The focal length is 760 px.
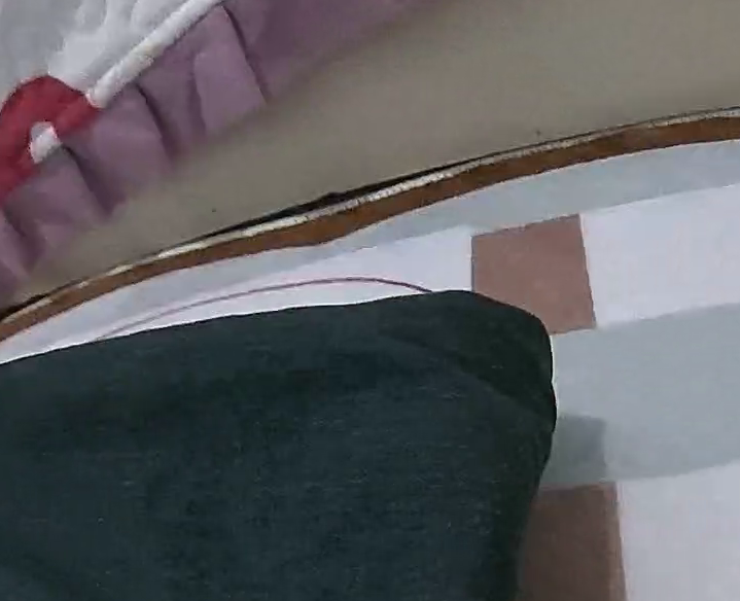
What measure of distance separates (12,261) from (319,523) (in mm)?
340

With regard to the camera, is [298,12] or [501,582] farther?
[298,12]

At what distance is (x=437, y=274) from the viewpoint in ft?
0.978

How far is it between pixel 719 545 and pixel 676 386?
5.6 centimetres

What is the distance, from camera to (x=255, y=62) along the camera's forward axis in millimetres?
308

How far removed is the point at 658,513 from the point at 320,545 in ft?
0.335

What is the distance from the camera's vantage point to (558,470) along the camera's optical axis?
209 millimetres

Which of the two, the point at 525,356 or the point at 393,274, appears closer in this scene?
the point at 525,356

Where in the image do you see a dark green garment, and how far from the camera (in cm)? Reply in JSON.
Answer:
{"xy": [185, 484], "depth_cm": 14.8}

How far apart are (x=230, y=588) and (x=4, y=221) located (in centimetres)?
32.4

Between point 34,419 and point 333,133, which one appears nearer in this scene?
point 34,419

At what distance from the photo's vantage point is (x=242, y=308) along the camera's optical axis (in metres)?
0.334

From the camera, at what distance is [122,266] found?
0.406 metres

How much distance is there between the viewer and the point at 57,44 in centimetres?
31.7

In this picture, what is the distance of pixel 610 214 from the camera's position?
0.285m

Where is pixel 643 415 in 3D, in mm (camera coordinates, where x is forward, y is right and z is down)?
(212, 80, 32)

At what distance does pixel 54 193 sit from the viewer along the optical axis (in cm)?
37.3

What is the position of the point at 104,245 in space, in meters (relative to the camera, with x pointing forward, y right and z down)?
(0.396, -0.142, -0.034)
